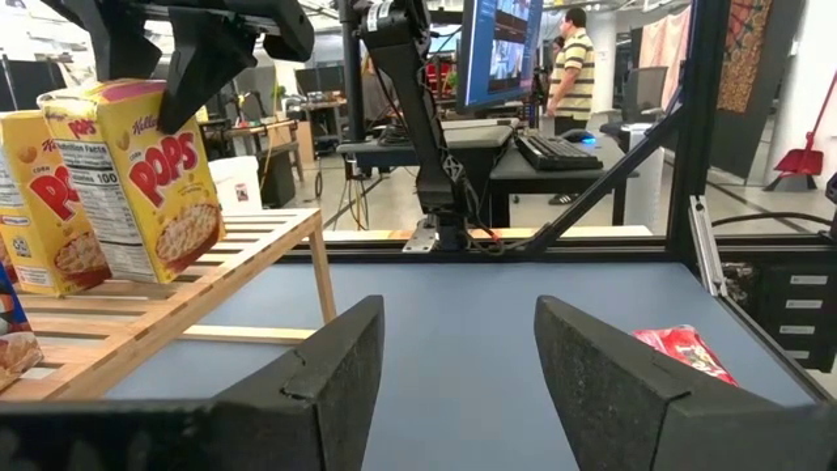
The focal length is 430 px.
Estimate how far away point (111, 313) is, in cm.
26.3
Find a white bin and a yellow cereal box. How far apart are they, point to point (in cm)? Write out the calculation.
White bin: at (233, 170), depth ≈ 390.3 cm
Yellow cereal box: at (137, 168), depth ≈ 26.2 cm
Gap in the image plane ≈ 167.7 cm
Depth gap = 390.3 − 26.2 = 364.1 cm
Straight-line distance = √(gap in the image plane² + depth gap²) = √(167.7² + 364.1²) = 400.9 cm
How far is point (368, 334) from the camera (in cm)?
8.5
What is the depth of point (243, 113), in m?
4.662
